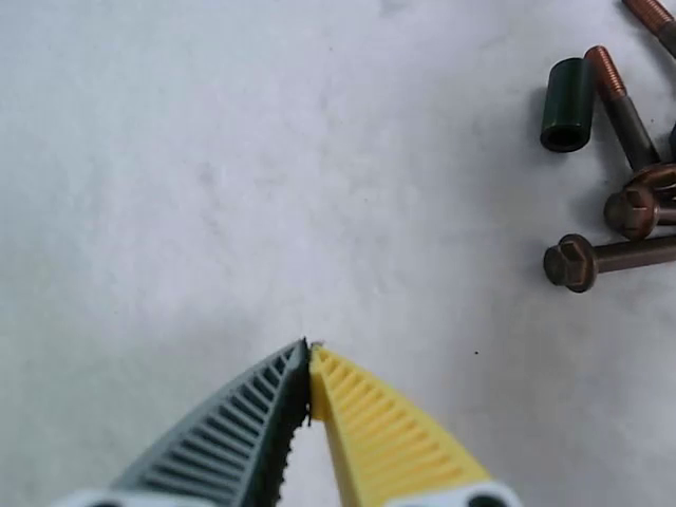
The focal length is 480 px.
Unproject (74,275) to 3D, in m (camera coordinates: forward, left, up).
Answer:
(0.176, 0.098, -0.008)

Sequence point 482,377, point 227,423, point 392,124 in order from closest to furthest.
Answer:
point 227,423, point 482,377, point 392,124

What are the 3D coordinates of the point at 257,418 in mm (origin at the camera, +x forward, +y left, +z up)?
(98, 17, -34)

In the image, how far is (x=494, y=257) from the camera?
0.587ft

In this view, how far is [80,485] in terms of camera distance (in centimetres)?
15.1

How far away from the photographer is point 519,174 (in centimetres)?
19.3

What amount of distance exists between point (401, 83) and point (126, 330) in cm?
15.1

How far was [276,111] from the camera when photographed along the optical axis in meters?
0.204

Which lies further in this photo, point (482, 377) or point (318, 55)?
point (318, 55)

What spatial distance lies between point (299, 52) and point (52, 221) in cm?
12.7

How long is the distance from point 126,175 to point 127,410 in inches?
3.56

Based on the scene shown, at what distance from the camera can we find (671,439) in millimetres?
156

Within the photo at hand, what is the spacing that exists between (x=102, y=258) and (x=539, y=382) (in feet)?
0.532

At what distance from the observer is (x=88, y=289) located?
0.174 meters

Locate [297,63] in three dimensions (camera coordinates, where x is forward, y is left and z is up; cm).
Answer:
(21.6, 1.9, 8.6)

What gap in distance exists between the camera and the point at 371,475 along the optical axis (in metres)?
0.085

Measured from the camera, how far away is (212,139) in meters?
0.198

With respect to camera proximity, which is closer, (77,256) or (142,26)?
(77,256)

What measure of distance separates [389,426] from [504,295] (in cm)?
9.4

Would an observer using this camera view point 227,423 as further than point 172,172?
No

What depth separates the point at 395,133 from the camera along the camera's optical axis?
0.656 ft

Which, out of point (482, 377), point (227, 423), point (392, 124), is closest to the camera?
point (227, 423)

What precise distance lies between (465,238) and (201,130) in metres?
0.117
